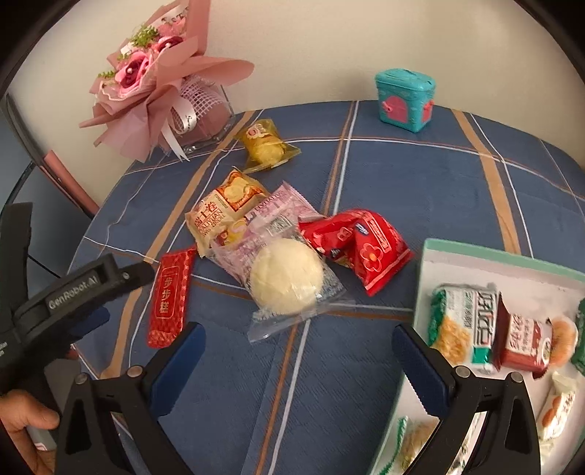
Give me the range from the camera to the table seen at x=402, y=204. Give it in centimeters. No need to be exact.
The depth is 21 centimeters.
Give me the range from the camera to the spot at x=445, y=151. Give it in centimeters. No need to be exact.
The depth is 23 centimeters.
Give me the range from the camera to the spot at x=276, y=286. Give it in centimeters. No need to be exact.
The depth is 15 centimeters.
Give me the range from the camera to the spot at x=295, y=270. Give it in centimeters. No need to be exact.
The depth is 15 centimeters.
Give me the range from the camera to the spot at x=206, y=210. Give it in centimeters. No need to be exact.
The depth is 23 centimeters.
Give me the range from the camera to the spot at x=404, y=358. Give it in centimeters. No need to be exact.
The depth is 9 centimeters.
